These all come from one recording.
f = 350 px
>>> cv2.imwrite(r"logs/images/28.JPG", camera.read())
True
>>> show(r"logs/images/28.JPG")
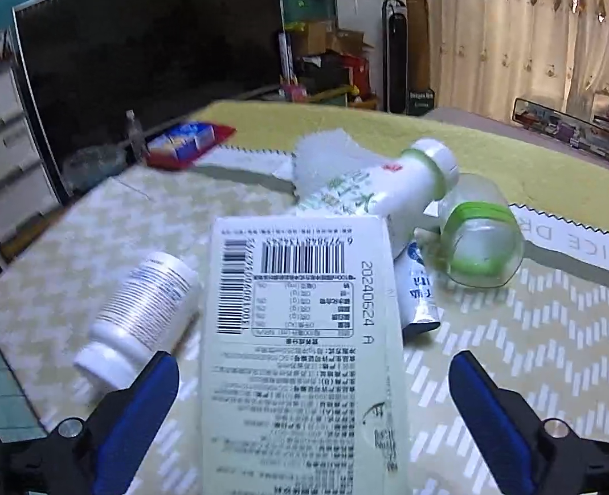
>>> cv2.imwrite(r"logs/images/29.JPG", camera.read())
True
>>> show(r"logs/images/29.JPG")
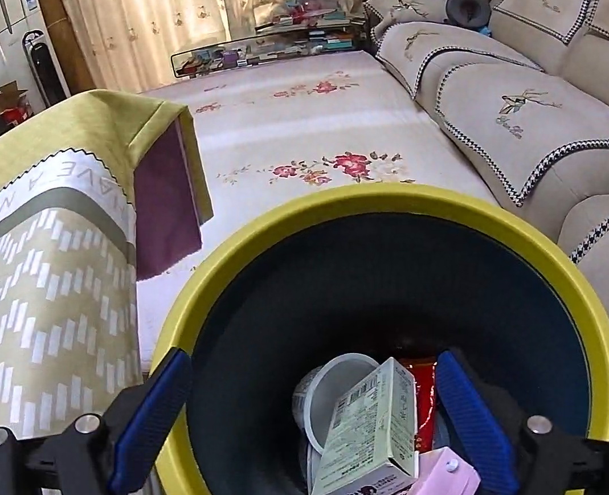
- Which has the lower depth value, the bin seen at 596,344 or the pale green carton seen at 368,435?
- the bin
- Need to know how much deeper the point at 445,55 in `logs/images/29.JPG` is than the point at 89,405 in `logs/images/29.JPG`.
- 952 millimetres
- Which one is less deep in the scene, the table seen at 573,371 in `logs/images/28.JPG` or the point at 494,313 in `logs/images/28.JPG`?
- the table seen at 573,371 in `logs/images/28.JPG`
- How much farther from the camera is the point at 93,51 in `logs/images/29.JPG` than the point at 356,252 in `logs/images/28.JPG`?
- 1911 millimetres
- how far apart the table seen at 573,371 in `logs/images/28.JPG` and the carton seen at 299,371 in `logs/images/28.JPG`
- 160 millimetres
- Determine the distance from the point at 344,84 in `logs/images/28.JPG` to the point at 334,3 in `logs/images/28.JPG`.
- 740 millimetres
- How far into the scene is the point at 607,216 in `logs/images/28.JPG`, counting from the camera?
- 237 millimetres
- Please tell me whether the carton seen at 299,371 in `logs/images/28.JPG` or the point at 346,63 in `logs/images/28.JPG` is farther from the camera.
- the point at 346,63 in `logs/images/28.JPG`
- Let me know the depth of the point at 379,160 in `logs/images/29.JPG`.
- 1072 millimetres
